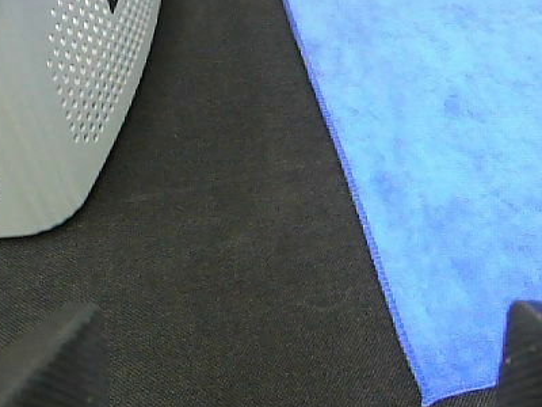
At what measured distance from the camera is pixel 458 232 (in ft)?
1.432

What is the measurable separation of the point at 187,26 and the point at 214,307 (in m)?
0.281

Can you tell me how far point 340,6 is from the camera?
0.593 m

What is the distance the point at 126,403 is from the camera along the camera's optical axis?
0.375 metres

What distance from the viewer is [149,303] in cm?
41.4

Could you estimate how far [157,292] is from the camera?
41.8 cm

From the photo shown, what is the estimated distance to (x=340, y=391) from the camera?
1.227 ft

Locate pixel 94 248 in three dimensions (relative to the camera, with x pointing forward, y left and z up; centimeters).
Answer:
(44.1, 11.4, -2.9)

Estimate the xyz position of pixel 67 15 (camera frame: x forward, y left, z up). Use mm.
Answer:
(390, 118, 109)

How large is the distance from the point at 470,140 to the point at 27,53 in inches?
12.04

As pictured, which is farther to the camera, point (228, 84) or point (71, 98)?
point (228, 84)

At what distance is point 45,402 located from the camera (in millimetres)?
97

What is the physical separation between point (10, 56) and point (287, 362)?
0.727 feet

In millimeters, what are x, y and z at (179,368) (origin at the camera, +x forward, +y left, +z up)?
(387, 51, -93)

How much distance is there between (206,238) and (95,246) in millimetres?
71

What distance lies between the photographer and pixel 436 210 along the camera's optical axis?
0.449 m

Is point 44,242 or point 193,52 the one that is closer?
point 44,242

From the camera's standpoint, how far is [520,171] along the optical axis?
0.467m

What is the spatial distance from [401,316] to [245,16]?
317 millimetres

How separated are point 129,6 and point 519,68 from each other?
310mm

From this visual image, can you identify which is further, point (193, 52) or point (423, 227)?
point (193, 52)
